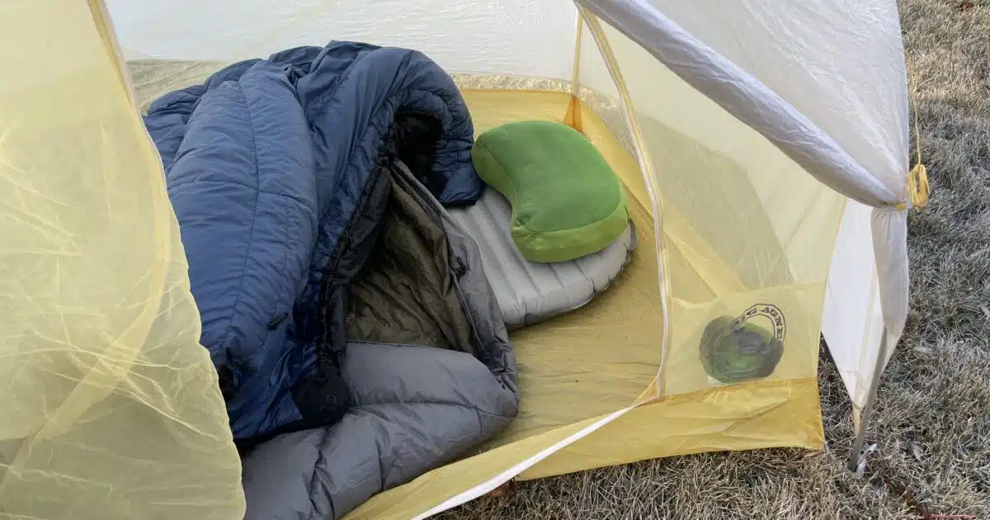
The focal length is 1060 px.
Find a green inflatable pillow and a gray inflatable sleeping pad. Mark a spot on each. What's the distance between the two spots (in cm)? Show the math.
Green inflatable pillow: pixel (553, 188), depth ≈ 253.5 cm
Gray inflatable sleeping pad: pixel (536, 278), depth ≈ 248.5 cm
Gap in the image plane ≈ 21.8 cm
Depth gap = 253.5 − 248.5 = 5.0 cm
Straight-line distance = √(gap in the image plane² + depth gap²) = √(21.8² + 5.0²) = 22.4 cm
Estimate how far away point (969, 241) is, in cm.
273.0
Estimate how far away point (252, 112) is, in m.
2.218
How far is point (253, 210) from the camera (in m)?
2.022
